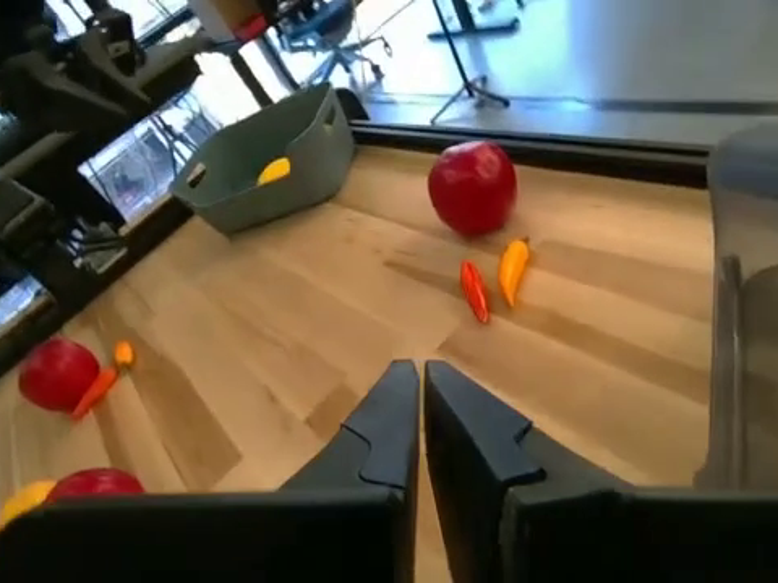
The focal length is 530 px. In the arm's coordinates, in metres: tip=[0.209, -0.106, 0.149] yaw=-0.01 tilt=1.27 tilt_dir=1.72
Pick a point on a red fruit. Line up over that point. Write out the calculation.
Red fruit: pixel (474, 170)
Spot straight below the gripper: below the image
Error right in the image ≈ 0.010 m
Error up in the image ≈ 0.269 m
Image right, in the arm's axes = (cos(yaw), sin(yaw)) = (cos(-0.01), sin(-0.01)) = (1.000, -0.010)
Image up, in the arm's axes = (-sin(yaw), cos(yaw)) = (0.010, 1.000)
Move = error right × image right + error up × image up = 0.010 × (1.000, -0.010) + 0.269 × (0.010, 1.000) = (0.013, 0.269) m
Target = tip + move = (0.209, -0.106) + (0.013, 0.269) = (0.222, 0.163) m
Distance to move = √(0.013² + 0.269²) = 0.269 m
Lined up already (within 0.02 m)? 0.269 ≥ 0.02, so no
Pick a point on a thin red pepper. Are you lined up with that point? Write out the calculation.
Thin red pepper: pixel (474, 290)
Spot straight below the gripper: below the image
Error right in the image ≈ -0.016 m
Error up in the image ≈ 0.198 m
Image right, in the arm's axes = (cos(yaw), sin(yaw)) = (cos(-0.01), sin(-0.01)) = (1.000, -0.010)
Image up, in the arm's axes = (-sin(yaw), cos(yaw)) = (0.010, 1.000)
Move = error right × image right + error up × image up = -0.016 × (1.000, -0.010) + 0.198 × (0.010, 1.000) = (-0.014, 0.198) m
Target = tip + move = (0.209, -0.106) + (-0.014, 0.198) = (0.195, 0.092) m
Distance to move = √((-0.014)² + 0.198²) = 0.198 m
Lined up (within 0.02 m)? 0.198 ≥ 0.02, so no
